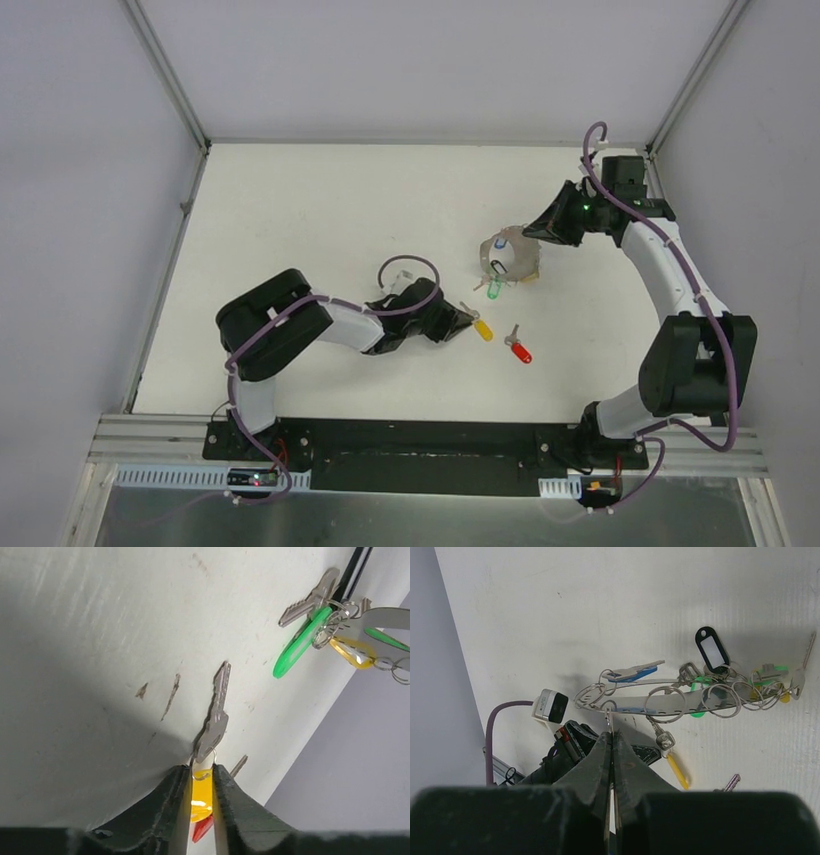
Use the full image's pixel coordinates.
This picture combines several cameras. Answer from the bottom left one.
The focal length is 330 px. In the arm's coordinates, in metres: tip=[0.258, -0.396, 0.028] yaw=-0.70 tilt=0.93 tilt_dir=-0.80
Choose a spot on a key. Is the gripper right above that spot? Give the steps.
Key: at (214, 726)
Going straight down, the gripper lands at: (186, 762)
Error right in the image ~ 0.019 m
Error up in the image ~ 0.009 m
Image right, in the arm's axes = (cos(yaw), sin(yaw)) = (cos(-0.70), sin(-0.70)) = (0.765, -0.644)
Image up, in the arm's axes = (-sin(yaw), cos(yaw)) = (0.644, 0.765)
Move = error right * image right + error up * image up = 0.019 * (0.765, -0.644) + 0.009 * (0.644, 0.765) = (0.020, -0.005) m
New position = tip + move = (0.258, -0.396) + (0.020, -0.005) = (0.278, -0.401) m
Length of the move = sqrt(0.020**2 + (-0.005)**2) = 0.021 m
Lined up (within 0.02 m)? 0.021 >= 0.02, so no
